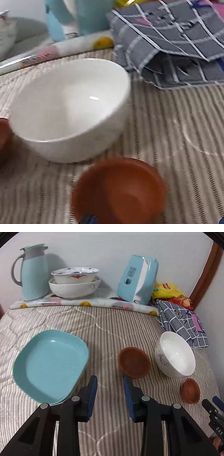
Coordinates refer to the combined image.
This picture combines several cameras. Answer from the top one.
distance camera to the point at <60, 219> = 18.5 centimetres
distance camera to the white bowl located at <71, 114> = 26.1 centimetres
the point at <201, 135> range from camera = 22.5 centimetres
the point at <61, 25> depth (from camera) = 41.7 centimetres
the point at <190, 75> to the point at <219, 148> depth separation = 8.4 centimetres
